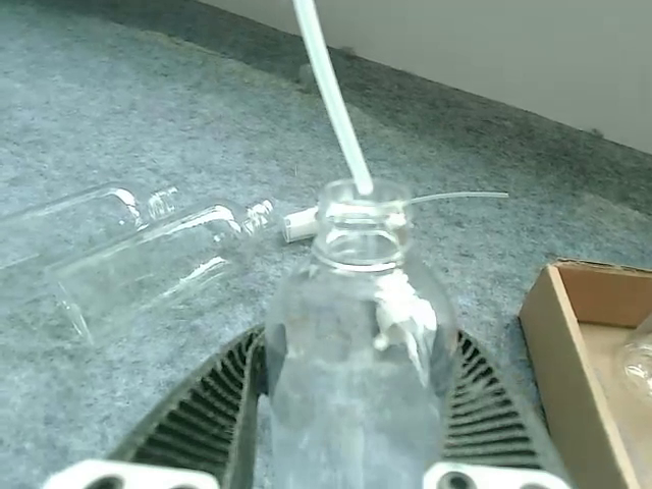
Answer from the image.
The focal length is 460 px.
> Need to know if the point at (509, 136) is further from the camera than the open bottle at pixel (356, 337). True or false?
true
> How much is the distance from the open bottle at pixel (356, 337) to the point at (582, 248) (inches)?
10.0 inches
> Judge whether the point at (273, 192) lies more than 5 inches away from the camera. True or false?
true
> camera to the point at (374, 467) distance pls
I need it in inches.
4.0 inches
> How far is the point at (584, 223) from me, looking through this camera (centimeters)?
31.8 centimeters
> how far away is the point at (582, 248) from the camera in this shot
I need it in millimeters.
300 millimeters
